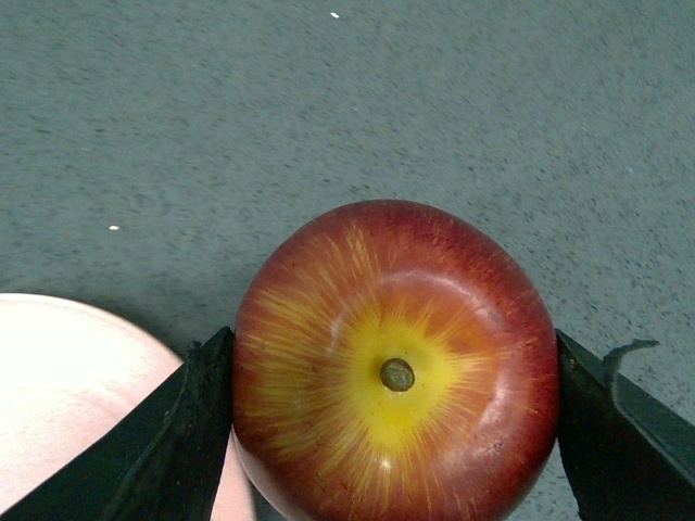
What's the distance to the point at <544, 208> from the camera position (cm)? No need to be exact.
Around 27 centimetres.
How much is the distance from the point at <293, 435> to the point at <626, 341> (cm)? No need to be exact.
Best guess: 24 centimetres.
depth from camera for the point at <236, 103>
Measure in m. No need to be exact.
Maybe 0.27 metres.
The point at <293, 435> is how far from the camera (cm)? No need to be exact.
Looks like 8 centimetres.
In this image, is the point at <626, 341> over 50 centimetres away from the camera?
No
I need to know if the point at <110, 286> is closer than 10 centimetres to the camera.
No
